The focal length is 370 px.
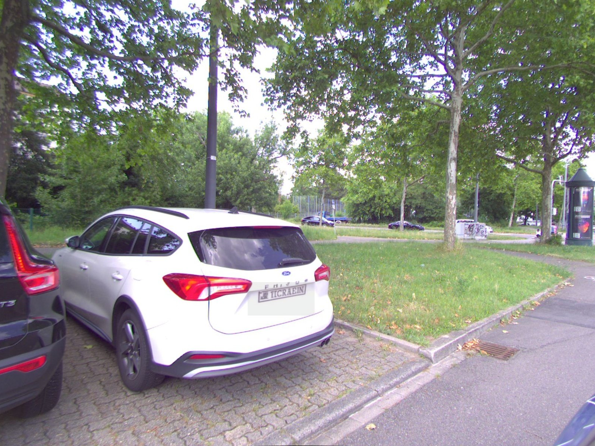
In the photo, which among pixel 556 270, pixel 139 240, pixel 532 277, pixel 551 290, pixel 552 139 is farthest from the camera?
pixel 552 139

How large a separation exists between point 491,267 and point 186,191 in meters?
18.2

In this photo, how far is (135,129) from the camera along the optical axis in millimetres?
13872

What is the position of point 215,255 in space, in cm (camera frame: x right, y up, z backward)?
(-63, -24, -284)

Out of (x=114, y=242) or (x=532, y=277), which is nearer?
(x=114, y=242)

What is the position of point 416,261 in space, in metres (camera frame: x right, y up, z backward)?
(3.29, -1.03, -10.14)

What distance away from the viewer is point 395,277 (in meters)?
7.63

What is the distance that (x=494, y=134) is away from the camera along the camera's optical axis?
72.9 ft

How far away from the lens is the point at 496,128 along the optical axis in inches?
889

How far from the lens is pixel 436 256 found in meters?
10.7

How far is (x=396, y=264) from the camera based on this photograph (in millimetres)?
9372

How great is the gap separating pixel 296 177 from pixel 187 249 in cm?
4251

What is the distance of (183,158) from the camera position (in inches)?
1071

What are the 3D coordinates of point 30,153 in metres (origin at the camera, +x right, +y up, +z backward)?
(-16.01, 4.03, -22.31)

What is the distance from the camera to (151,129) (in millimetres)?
11744

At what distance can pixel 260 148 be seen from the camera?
2793 centimetres

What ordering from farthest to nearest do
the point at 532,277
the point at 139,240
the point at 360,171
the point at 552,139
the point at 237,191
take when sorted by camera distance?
the point at 360,171 → the point at 237,191 → the point at 552,139 → the point at 532,277 → the point at 139,240

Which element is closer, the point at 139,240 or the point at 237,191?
the point at 139,240

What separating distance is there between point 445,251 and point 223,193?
632 inches

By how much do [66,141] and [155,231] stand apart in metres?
12.6

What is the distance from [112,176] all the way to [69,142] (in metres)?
6.50

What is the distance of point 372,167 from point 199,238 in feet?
109

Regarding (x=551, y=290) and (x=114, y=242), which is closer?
(x=114, y=242)
